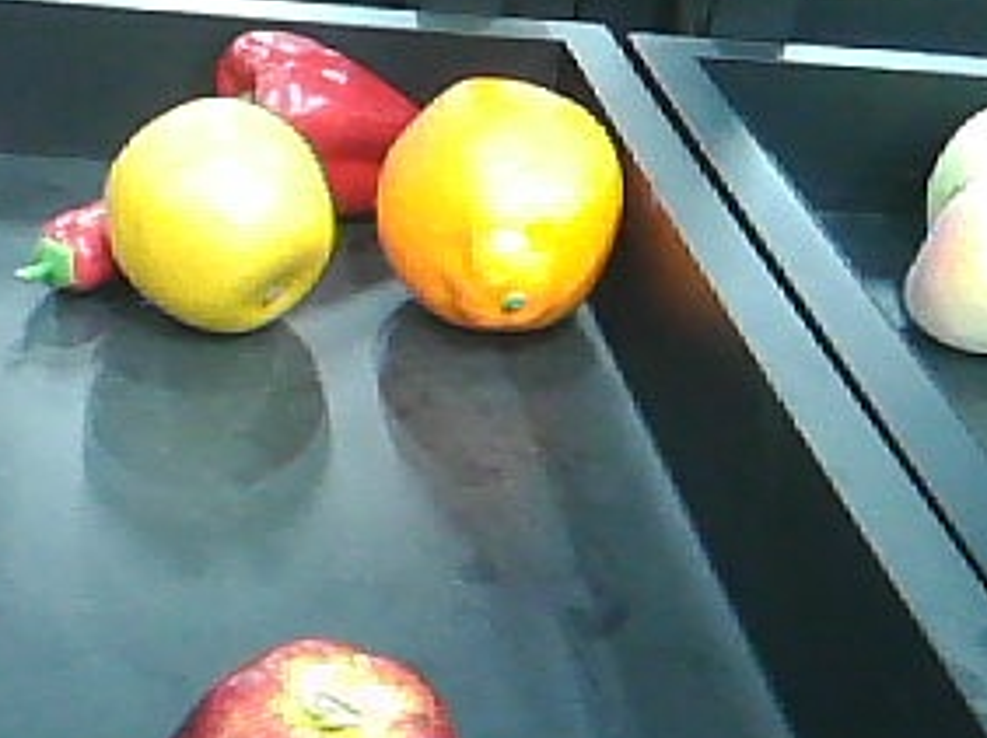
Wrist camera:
- Looking at the gripper camera image, is the lemon at (222, 208) wider than 20 centimeters? Reply YES or NO.
- NO
- In the camera's frame, what displacement brings the red pepper at (344, 110) to where the lemon at (222, 208) is? Give left/right, up/down and forward/back. (in cm)
- Left 4.4 centimeters / down 6.7 centimeters / back 10.9 centimeters
